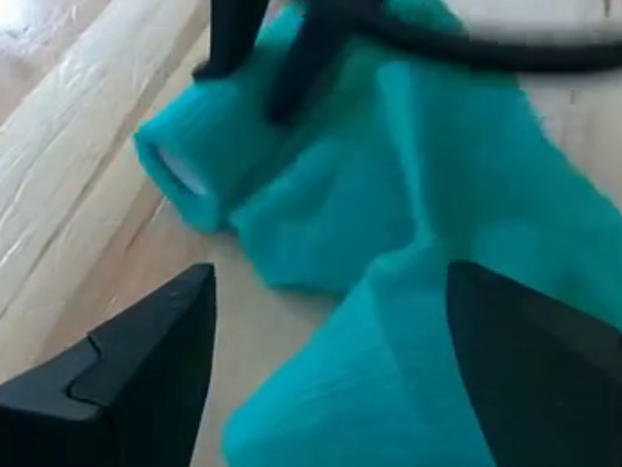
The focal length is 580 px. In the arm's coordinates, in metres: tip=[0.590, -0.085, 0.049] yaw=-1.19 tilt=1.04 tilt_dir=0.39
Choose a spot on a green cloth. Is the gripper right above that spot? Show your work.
Green cloth: pixel (417, 180)
Going straight down, the gripper lands at: (320, 331)
Offset right in the image ≈ 0.022 m
Offset up in the image ≈ 0.028 m
Image right, in the arm's axes = (cos(yaw), sin(yaw)) = (cos(-1.19), sin(-1.19)) = (0.372, -0.928)
Image up, in the arm's axes = (-sin(yaw), cos(yaw)) = (0.928, 0.372)
Move = offset right × image right + offset up × image up = 0.022 × (0.372, -0.928) + 0.028 × (0.928, 0.372) = (0.034, -0.010) m
New position = tip + move = (0.590, -0.085) + (0.034, -0.010) = (0.624, -0.095) m
Distance to move = √(0.034² + (-0.010)²) = 0.035 m
Lined up (within 0.02 m)? 0.035 ≥ 0.02, so no
